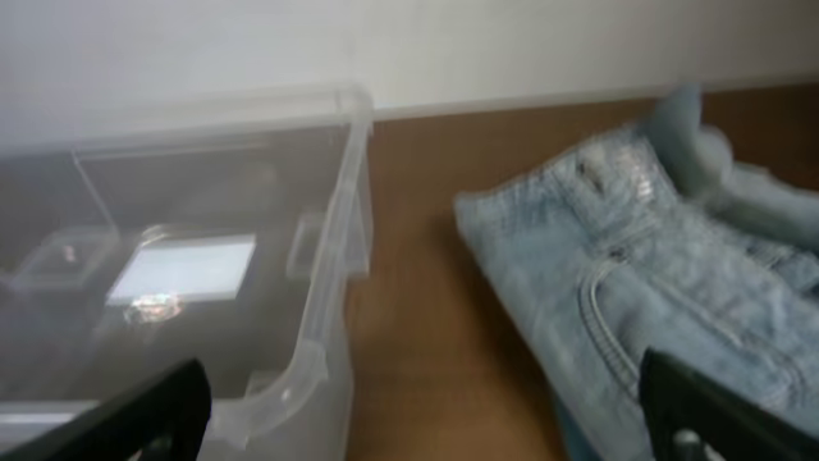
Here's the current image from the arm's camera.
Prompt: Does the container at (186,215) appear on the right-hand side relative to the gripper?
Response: no

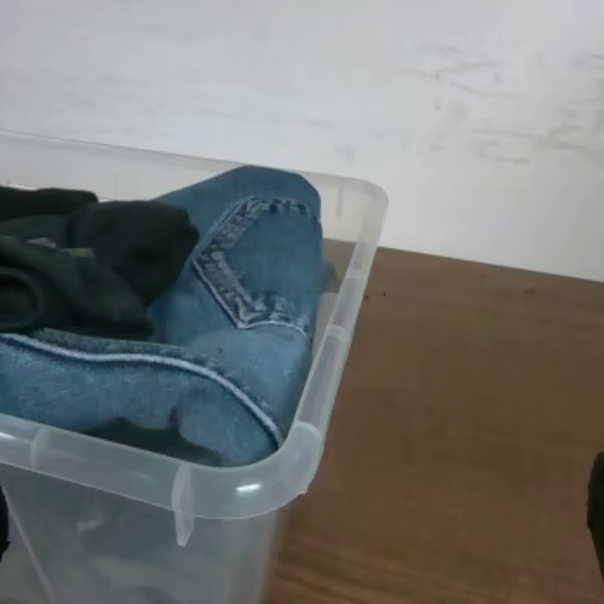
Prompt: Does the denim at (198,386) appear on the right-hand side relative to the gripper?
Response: no

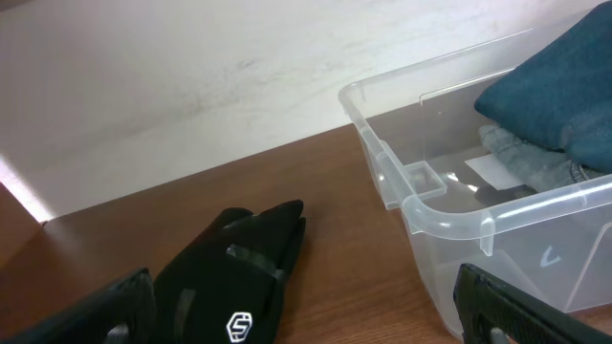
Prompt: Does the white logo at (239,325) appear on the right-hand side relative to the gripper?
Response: no

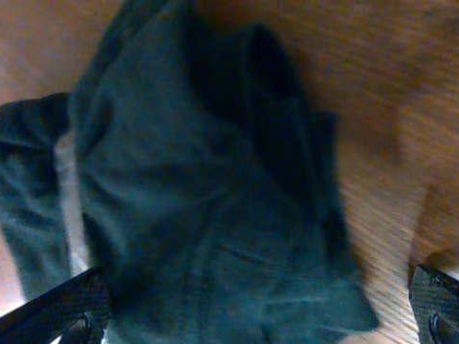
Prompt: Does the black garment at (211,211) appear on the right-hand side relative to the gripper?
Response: no

